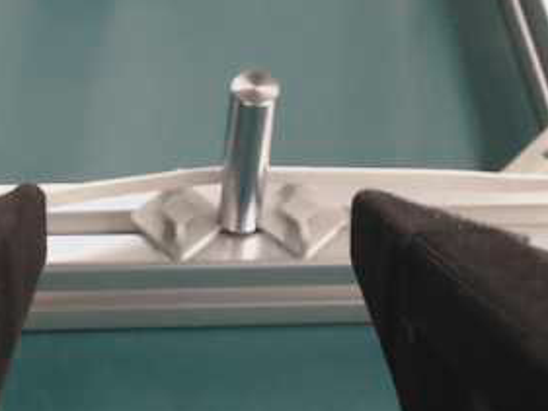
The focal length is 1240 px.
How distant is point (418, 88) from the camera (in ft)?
1.413

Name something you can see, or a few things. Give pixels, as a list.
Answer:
- cable [121, 186]

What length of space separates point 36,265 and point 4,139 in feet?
0.782

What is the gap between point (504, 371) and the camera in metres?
0.108

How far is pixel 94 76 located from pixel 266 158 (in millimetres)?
115

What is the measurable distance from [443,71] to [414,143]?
0.123 ft

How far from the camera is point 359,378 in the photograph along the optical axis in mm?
353

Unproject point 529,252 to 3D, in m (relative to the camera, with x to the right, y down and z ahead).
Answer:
(0.026, 0.005, 0.128)

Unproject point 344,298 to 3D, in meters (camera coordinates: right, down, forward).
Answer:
(0.020, 0.026, 0.355)

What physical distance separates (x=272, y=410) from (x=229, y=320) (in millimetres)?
29

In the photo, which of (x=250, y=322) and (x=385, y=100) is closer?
(x=250, y=322)

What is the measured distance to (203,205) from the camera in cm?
34.4

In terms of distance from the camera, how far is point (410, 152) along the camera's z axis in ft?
1.347

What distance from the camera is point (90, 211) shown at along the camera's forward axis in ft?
1.126

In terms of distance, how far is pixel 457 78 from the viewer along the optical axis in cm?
43.5

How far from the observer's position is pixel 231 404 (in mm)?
343

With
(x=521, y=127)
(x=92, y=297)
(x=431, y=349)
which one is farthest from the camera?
(x=521, y=127)

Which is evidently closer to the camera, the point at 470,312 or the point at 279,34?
the point at 470,312
